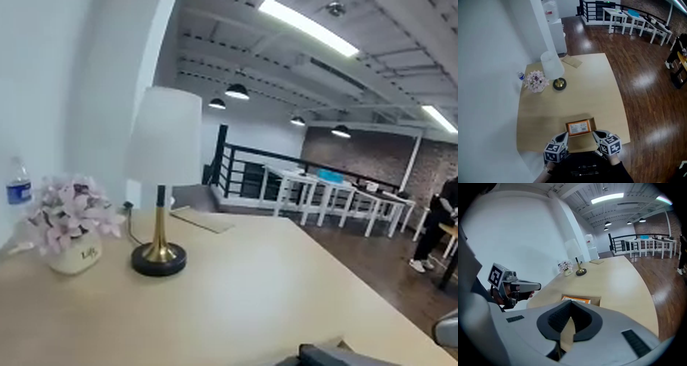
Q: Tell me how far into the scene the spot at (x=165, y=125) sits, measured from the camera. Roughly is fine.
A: Around 432mm.
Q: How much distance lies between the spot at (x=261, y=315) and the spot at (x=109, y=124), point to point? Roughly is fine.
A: Around 1012mm.
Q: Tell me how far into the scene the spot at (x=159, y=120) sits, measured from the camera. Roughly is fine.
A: Around 428mm.
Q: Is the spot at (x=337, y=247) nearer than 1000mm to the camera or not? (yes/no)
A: No.
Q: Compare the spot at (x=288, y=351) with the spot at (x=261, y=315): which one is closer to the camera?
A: The spot at (x=288, y=351).
